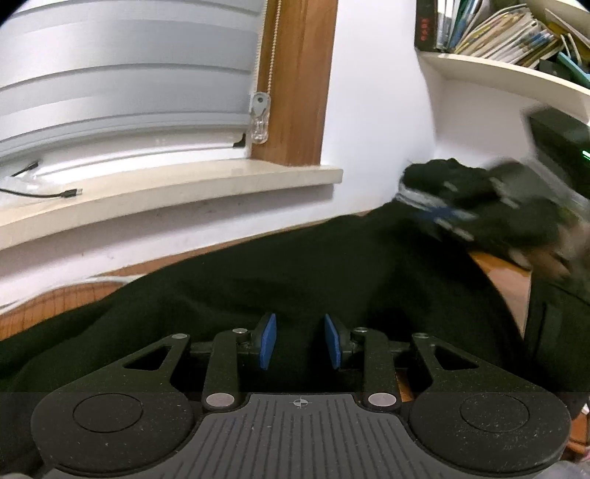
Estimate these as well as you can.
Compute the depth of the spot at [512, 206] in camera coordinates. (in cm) Approximately 15.5 cm.
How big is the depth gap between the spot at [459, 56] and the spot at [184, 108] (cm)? Approximately 14.3 cm.
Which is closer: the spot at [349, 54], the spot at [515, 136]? The spot at [349, 54].
